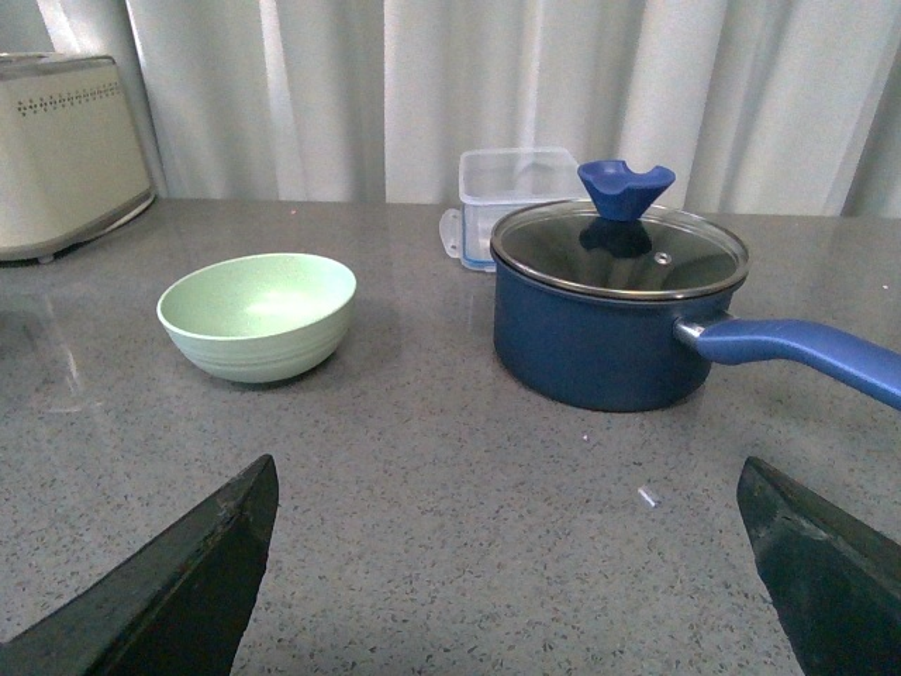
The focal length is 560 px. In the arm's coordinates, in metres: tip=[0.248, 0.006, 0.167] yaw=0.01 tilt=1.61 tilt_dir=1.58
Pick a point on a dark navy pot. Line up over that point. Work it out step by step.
Dark navy pot: pixel (615, 307)
Where the gripper would land: below the picture
Offset right in the picture ~ 0.084 m
Offset up in the picture ~ 0.216 m
Picture right, in the arm's axes = (cos(yaw), sin(yaw)) = (cos(0.01), sin(0.01)) = (1.000, 0.010)
Picture up, in the arm's axes = (-sin(yaw), cos(yaw)) = (-0.010, 1.000)
Move = offset right * picture right + offset up * picture up = 0.084 * (1.000, 0.010) + 0.216 * (-0.010, 1.000) = (0.082, 0.217) m
Goal = tip + move = (0.248, 0.006) + (0.082, 0.217) = (0.330, 0.223) m
Distance to move = sqrt(0.082**2 + 0.217**2) = 0.232 m
Already lined up (within 0.02 m)? 0.232 >= 0.02, so no
